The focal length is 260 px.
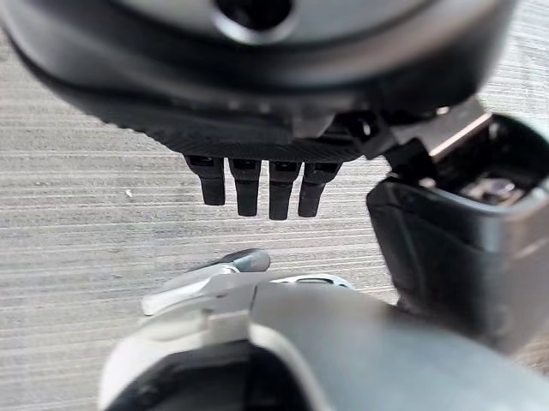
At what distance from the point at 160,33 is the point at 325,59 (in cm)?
3.0

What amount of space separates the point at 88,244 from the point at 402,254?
659 millimetres

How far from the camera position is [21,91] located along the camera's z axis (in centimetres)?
57.0

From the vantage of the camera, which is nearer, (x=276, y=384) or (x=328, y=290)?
(x=276, y=384)

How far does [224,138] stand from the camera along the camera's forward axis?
7.0 centimetres

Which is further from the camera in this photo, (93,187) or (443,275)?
(93,187)

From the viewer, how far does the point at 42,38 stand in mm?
47

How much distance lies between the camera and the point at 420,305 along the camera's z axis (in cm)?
8.8

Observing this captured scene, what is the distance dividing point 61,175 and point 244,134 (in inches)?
27.19

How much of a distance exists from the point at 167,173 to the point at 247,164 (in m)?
0.545

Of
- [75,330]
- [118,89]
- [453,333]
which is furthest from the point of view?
[75,330]

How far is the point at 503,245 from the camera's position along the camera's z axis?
6.2 centimetres

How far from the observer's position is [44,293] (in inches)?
21.27

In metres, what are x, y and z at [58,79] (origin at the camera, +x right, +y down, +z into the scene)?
(-0.046, -0.028, 0.053)

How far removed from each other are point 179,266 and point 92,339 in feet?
0.722

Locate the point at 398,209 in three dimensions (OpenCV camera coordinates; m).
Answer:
(0.030, -0.002, 0.069)

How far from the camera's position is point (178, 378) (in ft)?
0.224

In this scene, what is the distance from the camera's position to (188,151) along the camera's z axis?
0.092m

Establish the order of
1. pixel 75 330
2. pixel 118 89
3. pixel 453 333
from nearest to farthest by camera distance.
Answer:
1. pixel 118 89
2. pixel 453 333
3. pixel 75 330

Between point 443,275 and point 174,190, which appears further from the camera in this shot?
point 174,190

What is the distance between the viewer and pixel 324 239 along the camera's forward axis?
0.661m

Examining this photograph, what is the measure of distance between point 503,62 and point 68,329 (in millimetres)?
1388

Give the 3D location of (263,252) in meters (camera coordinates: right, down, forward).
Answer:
(-0.053, 0.086, 0.619)
